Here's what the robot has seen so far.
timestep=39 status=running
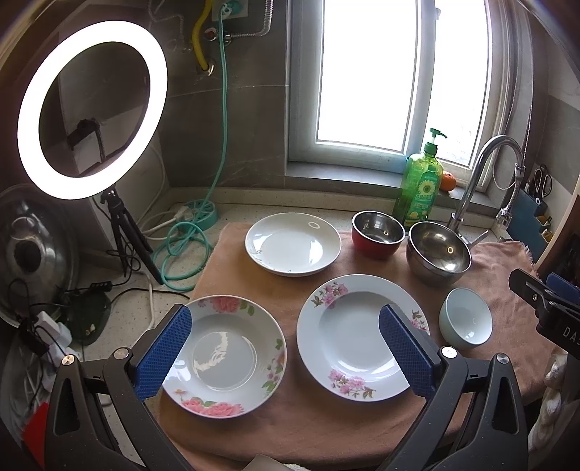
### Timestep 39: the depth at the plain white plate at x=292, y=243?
45.1 centimetres or so.

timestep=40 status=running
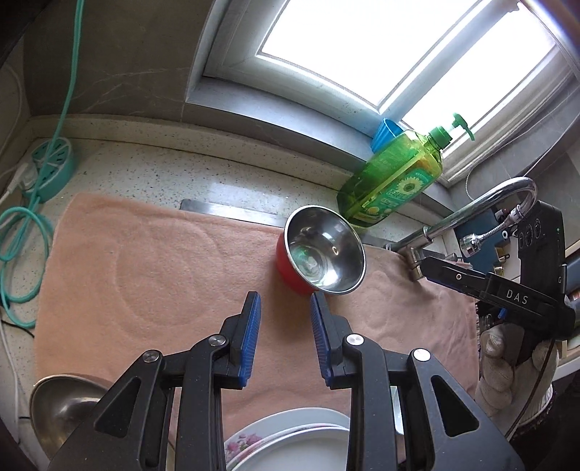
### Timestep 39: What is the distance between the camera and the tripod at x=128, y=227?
It's roughly 33.2 centimetres from the lens.

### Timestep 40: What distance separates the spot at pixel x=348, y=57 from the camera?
The spot at pixel x=348, y=57 sits about 31.8 centimetres away.

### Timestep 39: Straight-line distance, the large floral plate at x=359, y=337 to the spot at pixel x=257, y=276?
I get 19.8 centimetres.

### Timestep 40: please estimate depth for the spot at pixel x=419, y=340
Looks like 33.1 centimetres.

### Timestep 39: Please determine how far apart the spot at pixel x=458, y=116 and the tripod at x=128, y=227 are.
Around 101.2 centimetres.

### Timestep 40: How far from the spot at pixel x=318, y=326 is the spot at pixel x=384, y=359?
Roughly 3.3 centimetres.

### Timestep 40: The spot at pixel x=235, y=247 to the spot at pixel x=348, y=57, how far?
Just about 41.9 centimetres.

